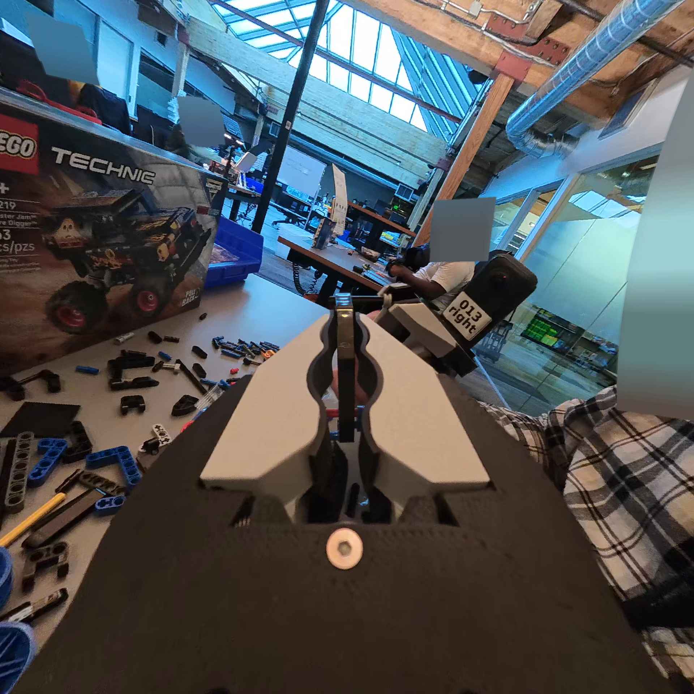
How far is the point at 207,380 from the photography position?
0.315 metres

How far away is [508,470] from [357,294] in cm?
181.3

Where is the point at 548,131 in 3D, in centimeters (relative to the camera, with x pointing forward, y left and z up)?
(420.5, -291.5, 311.4)

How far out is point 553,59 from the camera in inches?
120.75

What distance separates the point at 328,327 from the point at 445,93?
663.7 cm

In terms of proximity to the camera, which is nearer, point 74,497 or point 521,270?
point 74,497

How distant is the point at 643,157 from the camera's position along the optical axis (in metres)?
2.603

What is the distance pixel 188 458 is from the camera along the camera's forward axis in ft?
0.223

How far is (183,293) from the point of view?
0.400 meters

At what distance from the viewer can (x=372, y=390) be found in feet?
0.336

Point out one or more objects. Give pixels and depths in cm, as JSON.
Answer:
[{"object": "Lego box", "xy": [94, 244], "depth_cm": 24.8}, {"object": "flat black Lego beam", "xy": [345, 360], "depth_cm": 12.9}, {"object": "table", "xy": [255, 311], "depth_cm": 53.1}, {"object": "blue bin", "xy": [232, 251], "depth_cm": 64.3}, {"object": "thin black axle", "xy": [362, 299], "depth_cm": 15.4}]

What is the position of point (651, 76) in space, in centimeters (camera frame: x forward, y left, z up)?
(278.5, -290.9, 258.8)

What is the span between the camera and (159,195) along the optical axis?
29.0 centimetres

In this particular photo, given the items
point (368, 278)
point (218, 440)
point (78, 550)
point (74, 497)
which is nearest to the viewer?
point (218, 440)

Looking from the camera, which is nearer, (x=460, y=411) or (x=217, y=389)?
(x=460, y=411)

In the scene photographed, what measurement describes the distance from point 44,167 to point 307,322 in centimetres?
41.8

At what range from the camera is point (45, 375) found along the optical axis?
238mm

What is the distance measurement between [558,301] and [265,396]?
3533 mm
